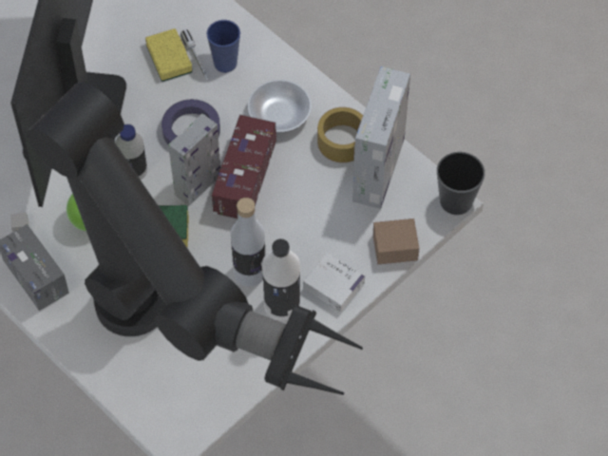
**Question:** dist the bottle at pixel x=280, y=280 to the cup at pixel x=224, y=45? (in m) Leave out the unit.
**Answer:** 0.62

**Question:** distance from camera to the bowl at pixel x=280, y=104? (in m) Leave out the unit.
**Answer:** 3.12

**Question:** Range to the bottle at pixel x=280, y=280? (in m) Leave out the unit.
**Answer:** 2.76

